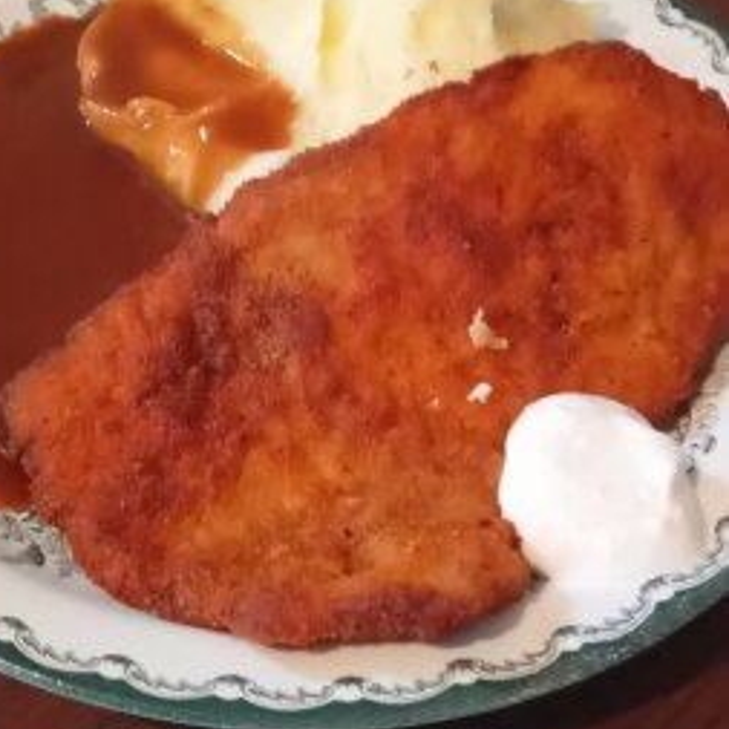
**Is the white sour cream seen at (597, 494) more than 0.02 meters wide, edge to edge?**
Yes

